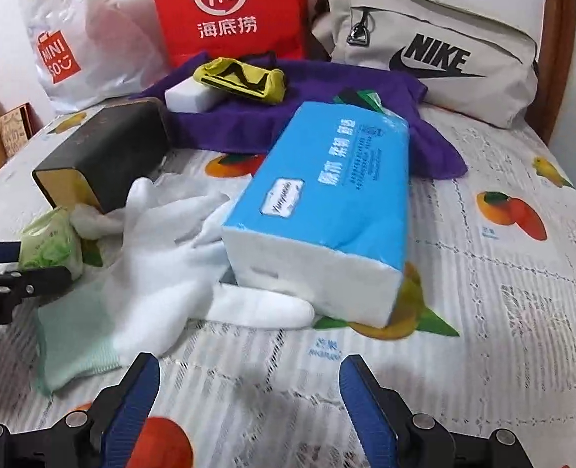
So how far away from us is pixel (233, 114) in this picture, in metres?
The depth is 0.269 metres.
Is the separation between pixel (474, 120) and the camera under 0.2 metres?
No.
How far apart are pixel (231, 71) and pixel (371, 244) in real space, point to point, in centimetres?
Around 33.1 centimetres, point to point.
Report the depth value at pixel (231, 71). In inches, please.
14.2 inches, roughly.
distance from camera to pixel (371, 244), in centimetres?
Around 13.3 centimetres.
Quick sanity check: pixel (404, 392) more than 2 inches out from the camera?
Yes.
